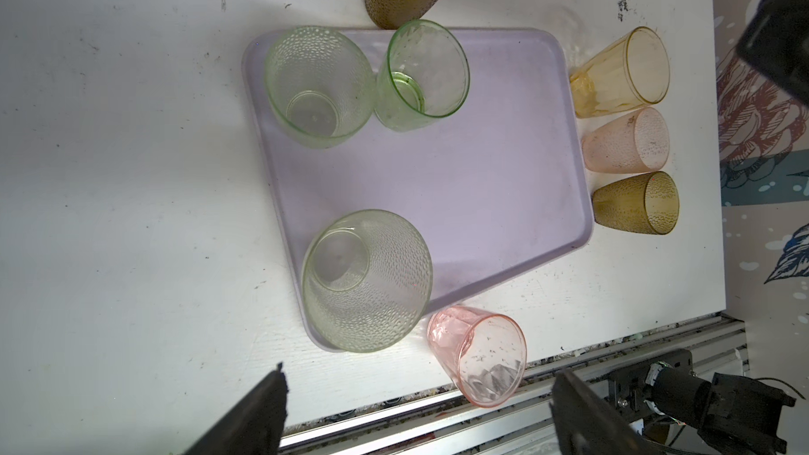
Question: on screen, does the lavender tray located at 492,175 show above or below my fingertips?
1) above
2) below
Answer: 1

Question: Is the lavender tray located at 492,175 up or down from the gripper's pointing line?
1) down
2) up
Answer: 1

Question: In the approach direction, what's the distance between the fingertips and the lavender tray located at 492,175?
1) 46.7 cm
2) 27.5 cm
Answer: 2

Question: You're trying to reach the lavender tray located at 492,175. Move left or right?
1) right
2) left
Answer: 1

